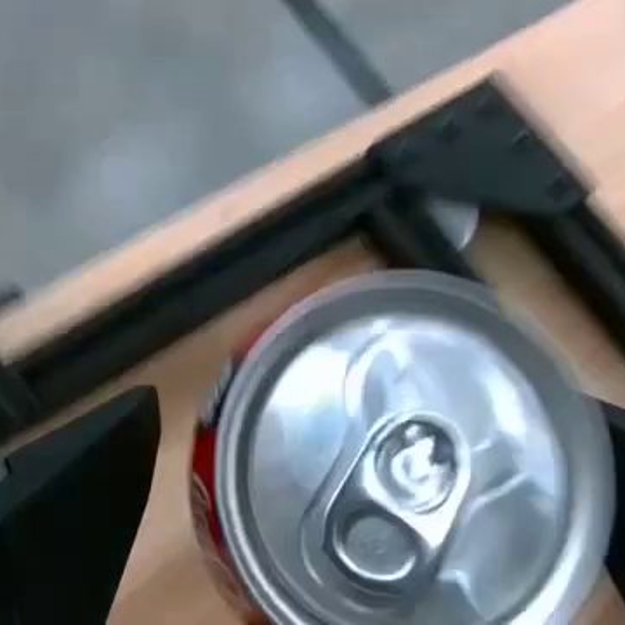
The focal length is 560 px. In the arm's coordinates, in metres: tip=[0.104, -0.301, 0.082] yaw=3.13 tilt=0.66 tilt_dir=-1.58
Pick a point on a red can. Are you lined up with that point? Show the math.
Red can: pixel (400, 455)
Spot straight below the gripper: (369, 406)
Offset right in the image ~ 0.001 m
Offset up in the image ~ -0.011 m
Image right, in the arm's axes = (cos(yaw), sin(yaw)) = (cos(3.13), sin(3.13)) = (-1.000, 0.012)
Image up, in the arm's axes = (-sin(yaw), cos(yaw)) = (-0.012, -1.000)
Move = offset right * image right + offset up * image up = 0.001 * (-1.000, 0.012) + (-0.011) * (-0.012, -1.000) = (-0.001, 0.011) m
New position = tip + move = (0.104, -0.301) + (-0.001, 0.011) = (0.103, -0.290) m
Length of the move = sqrt((-0.001)**2 + 0.011**2) = 0.011 m
Lined up (within 0.02 m)? 0.011 < 0.02, so yes
